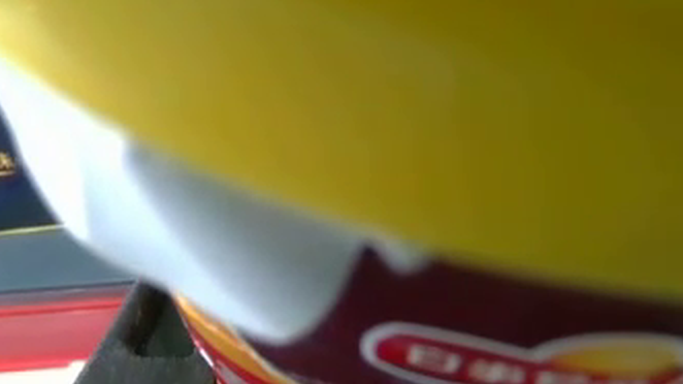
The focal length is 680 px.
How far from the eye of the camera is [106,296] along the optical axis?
0.369 metres

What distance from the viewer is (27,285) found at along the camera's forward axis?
0.371m

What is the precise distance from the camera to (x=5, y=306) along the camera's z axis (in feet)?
1.199

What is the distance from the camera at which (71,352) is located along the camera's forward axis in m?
0.377

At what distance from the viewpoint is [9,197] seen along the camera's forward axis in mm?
370
